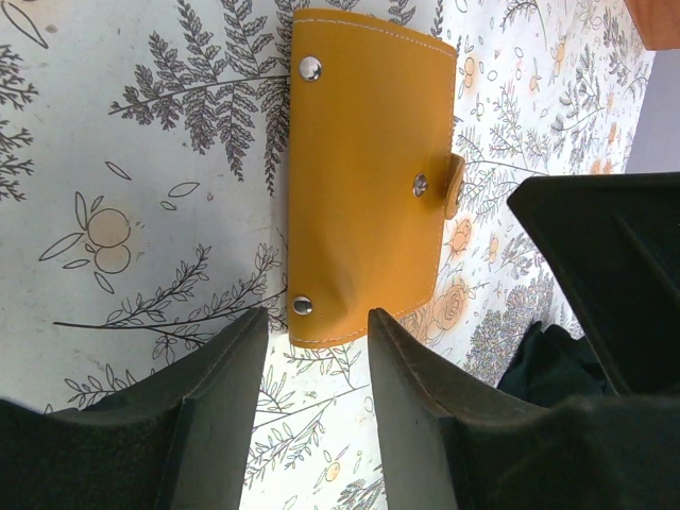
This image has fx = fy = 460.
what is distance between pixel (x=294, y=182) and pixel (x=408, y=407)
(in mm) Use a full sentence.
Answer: Taking depth into account, pixel (x=294, y=182) and pixel (x=408, y=407) are 82 millimetres apart.
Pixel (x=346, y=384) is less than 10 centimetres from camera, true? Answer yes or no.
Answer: no
